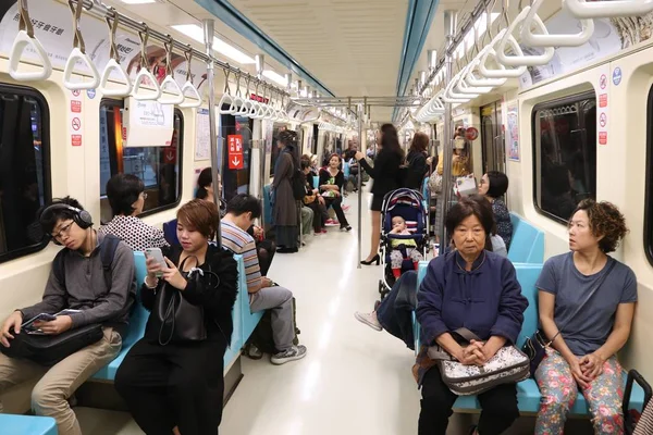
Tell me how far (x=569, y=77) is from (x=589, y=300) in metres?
1.79

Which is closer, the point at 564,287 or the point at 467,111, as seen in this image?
the point at 564,287

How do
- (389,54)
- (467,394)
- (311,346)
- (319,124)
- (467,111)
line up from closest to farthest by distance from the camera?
(467,394) → (311,346) → (389,54) → (467,111) → (319,124)

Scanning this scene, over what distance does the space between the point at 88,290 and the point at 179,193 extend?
270 cm

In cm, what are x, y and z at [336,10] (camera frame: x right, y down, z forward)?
(7, -148, 341)

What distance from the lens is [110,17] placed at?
247cm

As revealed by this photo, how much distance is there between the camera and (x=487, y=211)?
2629 mm

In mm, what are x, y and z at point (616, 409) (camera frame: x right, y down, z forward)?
(1377, 912, 2264)

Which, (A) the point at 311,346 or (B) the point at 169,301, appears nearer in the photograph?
(B) the point at 169,301

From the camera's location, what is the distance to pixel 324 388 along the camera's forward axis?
340cm

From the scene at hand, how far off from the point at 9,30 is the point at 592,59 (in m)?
3.50

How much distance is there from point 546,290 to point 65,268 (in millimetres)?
2793

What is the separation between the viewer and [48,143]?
330 cm

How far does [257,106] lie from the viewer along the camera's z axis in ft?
17.1

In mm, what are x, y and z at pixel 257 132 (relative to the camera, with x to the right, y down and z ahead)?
(-1096, -1355, 7562)

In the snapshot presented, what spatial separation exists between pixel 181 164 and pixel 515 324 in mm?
4141

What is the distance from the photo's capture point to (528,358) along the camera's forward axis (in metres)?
2.43

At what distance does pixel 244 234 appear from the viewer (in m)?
3.34

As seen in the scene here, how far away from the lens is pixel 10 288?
2867 mm

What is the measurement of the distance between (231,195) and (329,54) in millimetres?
3558

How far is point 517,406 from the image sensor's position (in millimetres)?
2361

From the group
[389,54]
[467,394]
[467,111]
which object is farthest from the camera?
[467,111]

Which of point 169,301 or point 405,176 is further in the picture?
point 405,176
